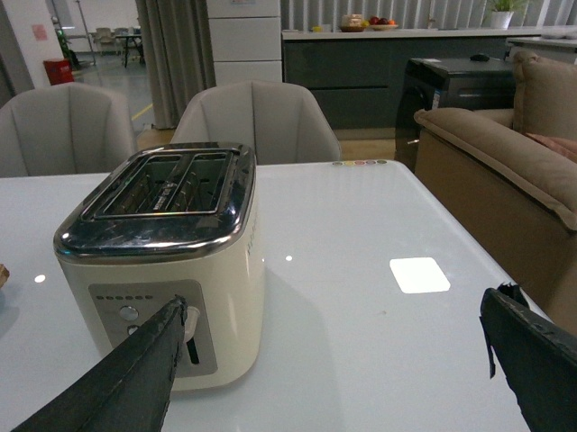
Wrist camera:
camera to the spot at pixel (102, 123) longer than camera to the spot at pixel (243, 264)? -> yep
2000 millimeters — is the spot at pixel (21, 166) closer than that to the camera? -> yep
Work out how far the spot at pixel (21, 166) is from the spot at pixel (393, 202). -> 1055 millimeters
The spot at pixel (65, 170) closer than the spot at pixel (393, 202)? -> nope
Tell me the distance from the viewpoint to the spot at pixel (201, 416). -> 345 millimeters
